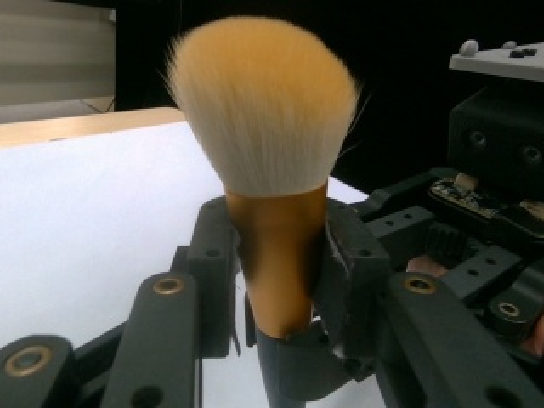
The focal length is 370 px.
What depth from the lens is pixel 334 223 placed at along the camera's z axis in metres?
0.090

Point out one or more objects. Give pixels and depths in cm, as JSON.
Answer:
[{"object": "gold ferrule", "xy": [277, 255], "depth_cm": 8.6}]

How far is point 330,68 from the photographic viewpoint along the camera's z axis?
0.244 ft

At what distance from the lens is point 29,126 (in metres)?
0.443

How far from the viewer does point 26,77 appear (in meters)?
1.350

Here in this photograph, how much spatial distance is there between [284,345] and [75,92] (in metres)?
1.781

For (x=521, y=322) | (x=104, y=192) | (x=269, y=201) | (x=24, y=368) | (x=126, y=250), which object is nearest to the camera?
(x=24, y=368)

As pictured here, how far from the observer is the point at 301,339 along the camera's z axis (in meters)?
0.100

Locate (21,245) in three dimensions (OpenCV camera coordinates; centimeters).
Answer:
(-18.4, 3.1, 25.4)

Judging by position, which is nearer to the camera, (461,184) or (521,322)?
(521,322)

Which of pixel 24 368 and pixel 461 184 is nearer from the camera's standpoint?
pixel 24 368

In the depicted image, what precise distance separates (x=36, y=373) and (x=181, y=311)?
2.3 centimetres

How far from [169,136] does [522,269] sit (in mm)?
436

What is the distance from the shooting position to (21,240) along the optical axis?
0.258m

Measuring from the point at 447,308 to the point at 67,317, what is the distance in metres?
0.227

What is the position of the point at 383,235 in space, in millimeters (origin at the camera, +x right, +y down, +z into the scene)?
(43, 12, 148)

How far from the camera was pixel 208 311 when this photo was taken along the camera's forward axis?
0.252 ft

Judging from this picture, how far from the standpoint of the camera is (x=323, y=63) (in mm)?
74
